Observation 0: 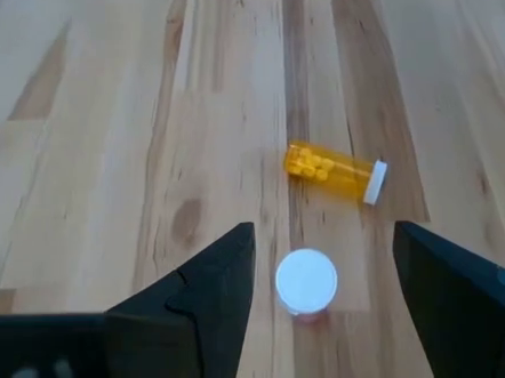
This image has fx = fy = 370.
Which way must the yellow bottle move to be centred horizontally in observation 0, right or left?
left
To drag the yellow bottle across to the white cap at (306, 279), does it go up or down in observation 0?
down
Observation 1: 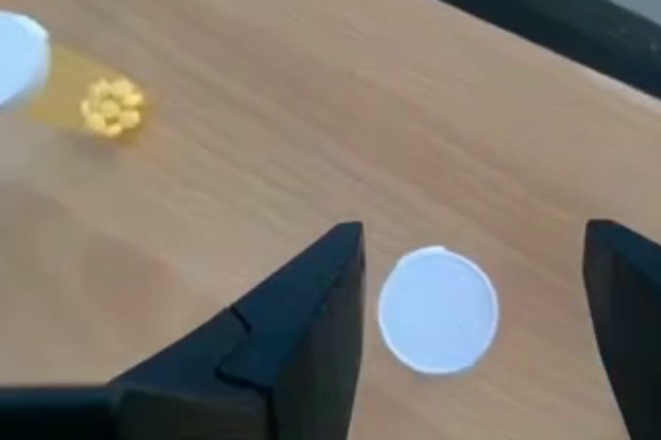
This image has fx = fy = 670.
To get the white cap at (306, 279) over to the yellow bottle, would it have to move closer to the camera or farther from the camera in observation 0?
farther
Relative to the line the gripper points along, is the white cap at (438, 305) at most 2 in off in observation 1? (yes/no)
yes
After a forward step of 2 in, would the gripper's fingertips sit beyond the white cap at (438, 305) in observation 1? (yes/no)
yes
